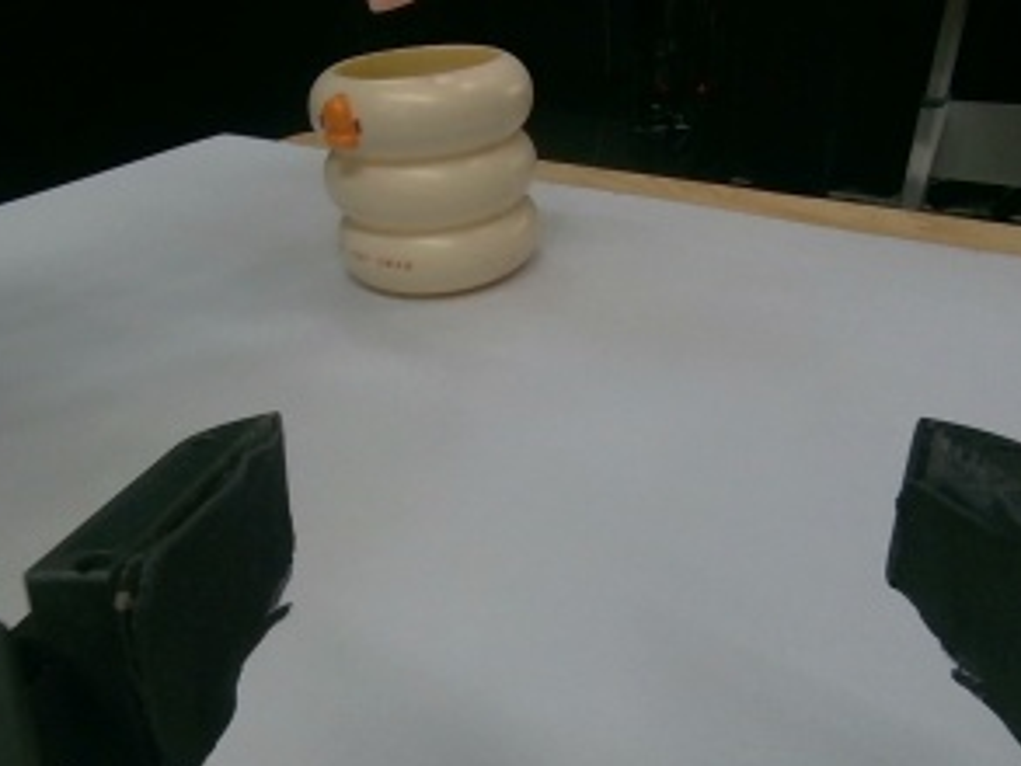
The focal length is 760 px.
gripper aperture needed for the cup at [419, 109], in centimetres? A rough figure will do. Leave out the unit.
9

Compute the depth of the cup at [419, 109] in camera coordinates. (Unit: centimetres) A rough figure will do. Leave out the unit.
31

